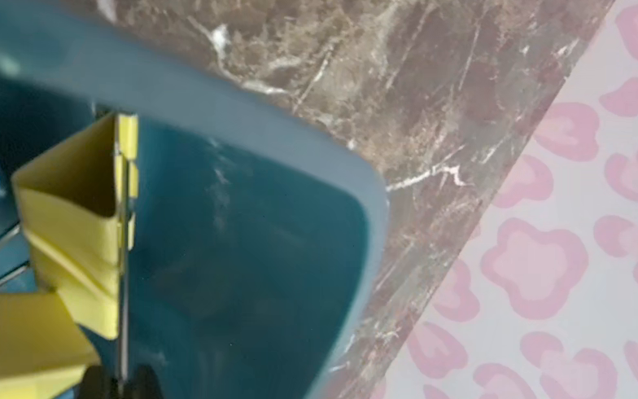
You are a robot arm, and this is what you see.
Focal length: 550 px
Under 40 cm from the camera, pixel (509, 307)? no
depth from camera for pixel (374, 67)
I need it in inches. Around 9.6 in.
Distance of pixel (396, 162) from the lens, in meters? It's roughly 0.329 m from the lens.
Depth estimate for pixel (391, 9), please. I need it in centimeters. Looks like 23.1 cm.
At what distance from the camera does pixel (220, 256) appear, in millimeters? Looks like 137 mm.
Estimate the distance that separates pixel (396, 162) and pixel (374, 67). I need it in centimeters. Around 9.1 cm, point to point.
